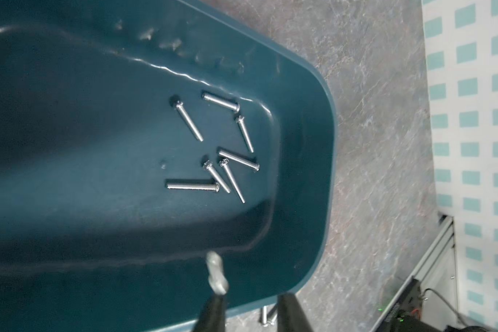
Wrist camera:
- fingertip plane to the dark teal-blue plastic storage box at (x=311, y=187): 0.121 metres.
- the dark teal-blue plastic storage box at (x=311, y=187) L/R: Right.
